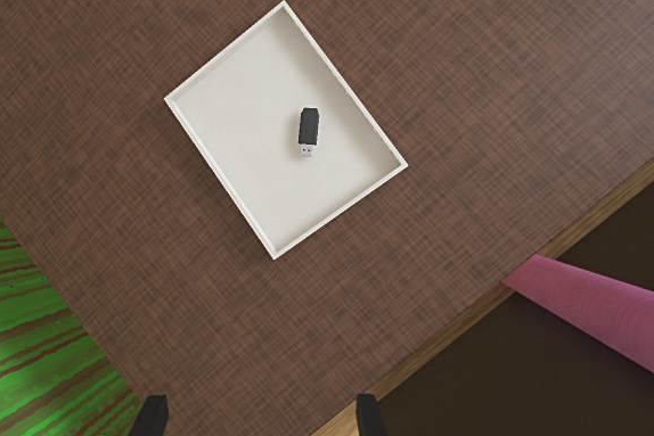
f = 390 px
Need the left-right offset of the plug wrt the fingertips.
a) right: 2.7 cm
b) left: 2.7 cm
a) right: 2.7 cm
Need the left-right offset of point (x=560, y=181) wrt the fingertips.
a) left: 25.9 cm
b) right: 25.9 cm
b) right: 25.9 cm
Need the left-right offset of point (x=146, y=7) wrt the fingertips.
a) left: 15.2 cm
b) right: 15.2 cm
a) left: 15.2 cm
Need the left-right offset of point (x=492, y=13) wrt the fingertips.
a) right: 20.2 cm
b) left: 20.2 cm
a) right: 20.2 cm
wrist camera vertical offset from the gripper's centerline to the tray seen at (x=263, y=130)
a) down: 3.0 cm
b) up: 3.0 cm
b) up: 3.0 cm
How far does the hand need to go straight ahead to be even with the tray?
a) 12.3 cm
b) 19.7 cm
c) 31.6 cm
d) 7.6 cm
c) 31.6 cm
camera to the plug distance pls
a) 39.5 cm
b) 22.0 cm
a) 39.5 cm
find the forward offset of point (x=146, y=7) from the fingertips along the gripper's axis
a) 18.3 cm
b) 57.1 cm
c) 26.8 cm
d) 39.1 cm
d) 39.1 cm
